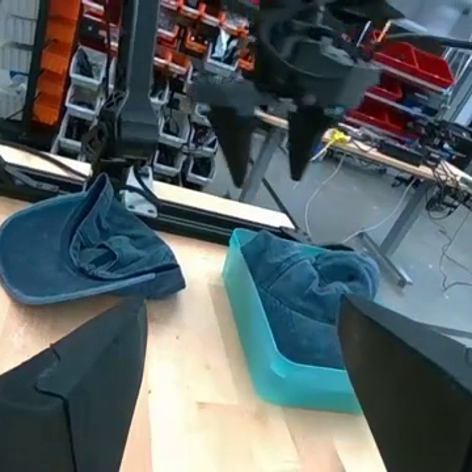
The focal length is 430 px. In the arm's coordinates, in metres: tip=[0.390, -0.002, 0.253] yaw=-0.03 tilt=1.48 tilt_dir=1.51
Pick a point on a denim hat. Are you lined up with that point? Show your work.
Denim hat: pixel (79, 249)
Where the gripper would land if it went straight down: below the image
Offset right in the image ≈ -0.097 m
Offset up in the image ≈ 0.375 m
Image right, in the arm's axes = (cos(yaw), sin(yaw)) = (cos(-0.03), sin(-0.03)) = (1.000, -0.030)
Image up, in the arm's axes = (-sin(yaw), cos(yaw)) = (0.030, 1.000)
Move = offset right * image right + offset up * image up = -0.097 * (1.000, -0.030) + 0.375 * (0.030, 1.000) = (-0.086, 0.378) m
Goal = tip + move = (0.390, -0.002) + (-0.086, 0.378) = (0.304, 0.376) m
Length of the move = sqrt((-0.086)^2 + 0.378^2) = 0.388 m
Lined up (within 0.02 m)? 0.388 >= 0.02, so no
